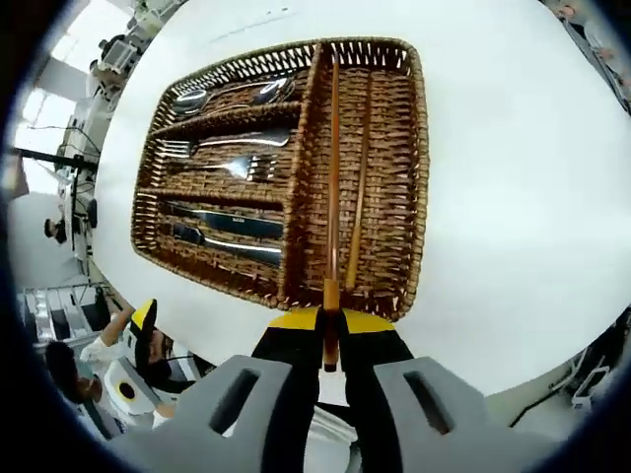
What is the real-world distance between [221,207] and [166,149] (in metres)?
0.158

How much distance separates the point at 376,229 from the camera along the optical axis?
0.177 m

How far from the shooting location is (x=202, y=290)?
224 millimetres

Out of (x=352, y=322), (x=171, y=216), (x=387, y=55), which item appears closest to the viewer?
(x=352, y=322)

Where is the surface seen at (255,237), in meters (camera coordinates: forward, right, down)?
(0.200, -0.072, 0.018)

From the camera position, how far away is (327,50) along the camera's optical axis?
0.530 ft

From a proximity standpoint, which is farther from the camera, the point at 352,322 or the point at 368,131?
the point at 368,131

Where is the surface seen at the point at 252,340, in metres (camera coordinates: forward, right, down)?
(0.208, -0.089, 0.144)

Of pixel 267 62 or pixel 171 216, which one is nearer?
pixel 267 62

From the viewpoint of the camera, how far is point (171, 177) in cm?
23.5

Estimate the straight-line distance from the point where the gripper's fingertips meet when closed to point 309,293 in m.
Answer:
0.058

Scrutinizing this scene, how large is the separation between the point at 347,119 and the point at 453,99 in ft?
0.406

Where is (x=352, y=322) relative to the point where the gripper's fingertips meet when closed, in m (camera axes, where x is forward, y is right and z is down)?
(-0.035, 0.001, -0.005)

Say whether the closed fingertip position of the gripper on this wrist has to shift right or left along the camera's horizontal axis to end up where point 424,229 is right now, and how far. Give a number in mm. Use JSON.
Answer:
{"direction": "right", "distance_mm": 51}

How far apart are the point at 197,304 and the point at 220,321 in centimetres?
4.3

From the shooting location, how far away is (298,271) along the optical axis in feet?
0.576

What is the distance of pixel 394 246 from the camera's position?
0.174 meters

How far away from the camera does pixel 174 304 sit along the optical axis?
0.237 metres

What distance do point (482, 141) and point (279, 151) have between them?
0.214 meters

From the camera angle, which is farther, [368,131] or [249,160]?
[249,160]

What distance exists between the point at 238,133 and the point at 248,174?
0.057 meters

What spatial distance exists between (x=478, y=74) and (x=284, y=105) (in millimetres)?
243

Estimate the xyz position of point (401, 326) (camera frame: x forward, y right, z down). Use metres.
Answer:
(0.177, 0.073, 0.105)

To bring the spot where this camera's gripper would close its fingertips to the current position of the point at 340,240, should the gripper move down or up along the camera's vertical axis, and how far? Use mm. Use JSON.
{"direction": "up", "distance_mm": 37}

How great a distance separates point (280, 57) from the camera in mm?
178

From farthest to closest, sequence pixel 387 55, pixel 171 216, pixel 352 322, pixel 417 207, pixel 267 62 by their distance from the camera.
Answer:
pixel 171 216, pixel 267 62, pixel 387 55, pixel 417 207, pixel 352 322

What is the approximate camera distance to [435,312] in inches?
6.73
